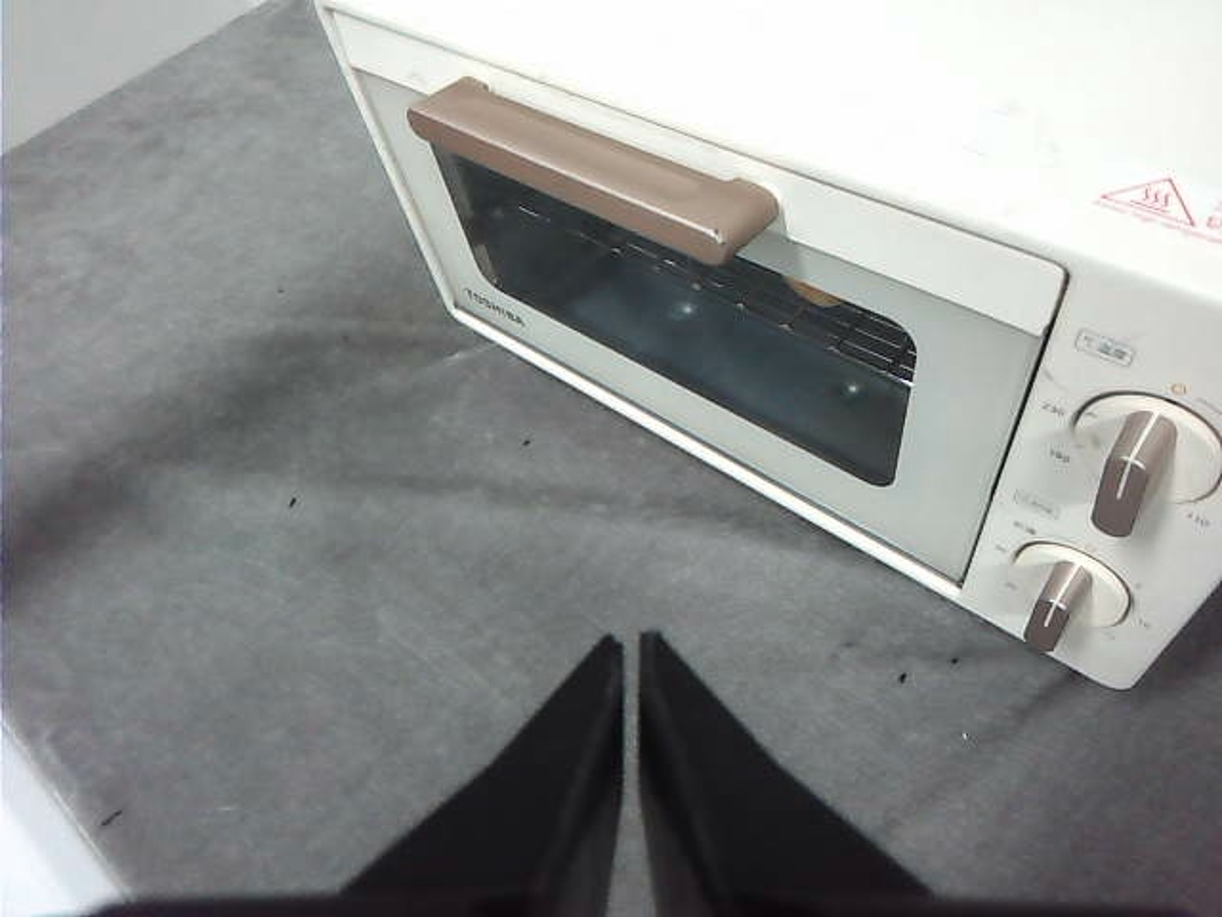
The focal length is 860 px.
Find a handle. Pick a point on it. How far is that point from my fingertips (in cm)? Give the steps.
Where the fingertips would meet: pixel (633, 662), depth ≈ 12.3 cm
Handle: pixel (594, 170), depth ≈ 26.8 cm
Forward = object depth - fingertip depth = 26.8 - 12.3 = 14.5 cm
Right of the fingertips ≈ -1.1 cm
Down from the fingertips ≈ -11.8 cm
Total distance = √(forward² + right² + down²) = √(14.5² + (-1.1)² + (-11.8)²) = 18.7 cm
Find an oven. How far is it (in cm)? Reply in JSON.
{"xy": [802, 230], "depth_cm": 25.3}
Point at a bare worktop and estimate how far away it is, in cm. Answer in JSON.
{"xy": [289, 480], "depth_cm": 46.2}
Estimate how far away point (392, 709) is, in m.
0.376
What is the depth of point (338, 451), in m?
0.470
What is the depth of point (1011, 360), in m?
0.237
